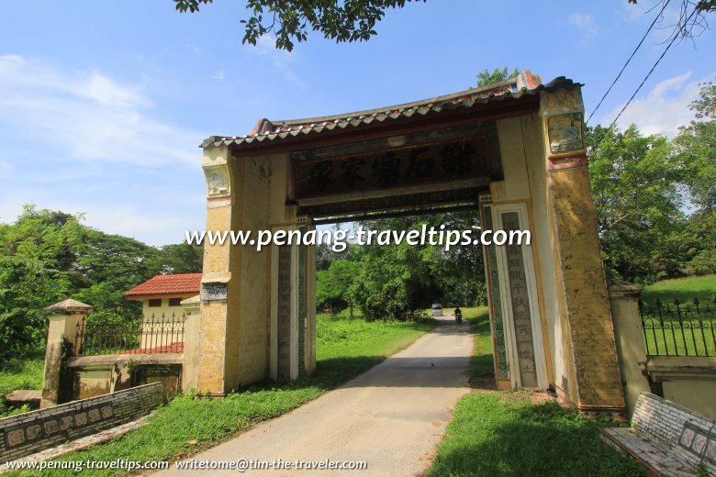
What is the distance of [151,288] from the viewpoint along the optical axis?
58.6ft

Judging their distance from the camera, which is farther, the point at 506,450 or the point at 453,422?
the point at 453,422

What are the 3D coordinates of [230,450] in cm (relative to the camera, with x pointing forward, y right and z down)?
(432, -147, 245)

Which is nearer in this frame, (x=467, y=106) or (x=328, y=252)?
(x=467, y=106)

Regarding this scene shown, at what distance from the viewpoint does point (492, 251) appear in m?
7.21

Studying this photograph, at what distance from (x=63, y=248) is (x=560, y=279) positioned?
35764mm

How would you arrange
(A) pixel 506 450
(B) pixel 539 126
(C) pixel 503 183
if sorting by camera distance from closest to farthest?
(A) pixel 506 450
(B) pixel 539 126
(C) pixel 503 183

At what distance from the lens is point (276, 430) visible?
501 centimetres

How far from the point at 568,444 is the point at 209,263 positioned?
6236mm

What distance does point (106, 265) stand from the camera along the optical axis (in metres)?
32.8

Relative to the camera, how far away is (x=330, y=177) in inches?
344

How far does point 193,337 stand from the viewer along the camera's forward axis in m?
7.00

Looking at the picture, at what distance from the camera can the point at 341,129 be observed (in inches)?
261

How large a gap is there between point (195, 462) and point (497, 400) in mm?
4377

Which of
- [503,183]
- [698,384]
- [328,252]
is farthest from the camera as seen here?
[328,252]

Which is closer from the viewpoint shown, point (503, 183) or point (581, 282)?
point (581, 282)

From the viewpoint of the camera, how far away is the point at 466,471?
11.0 feet

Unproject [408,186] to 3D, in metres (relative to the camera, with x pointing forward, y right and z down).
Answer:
(8.12, 1.08, -1.12)

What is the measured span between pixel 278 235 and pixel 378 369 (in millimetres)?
4431

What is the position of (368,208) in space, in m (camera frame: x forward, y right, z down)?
(8.61, 0.24, -0.68)

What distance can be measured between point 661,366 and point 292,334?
6.36m

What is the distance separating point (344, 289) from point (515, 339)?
2892 cm

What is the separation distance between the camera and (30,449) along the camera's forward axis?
4.12 metres
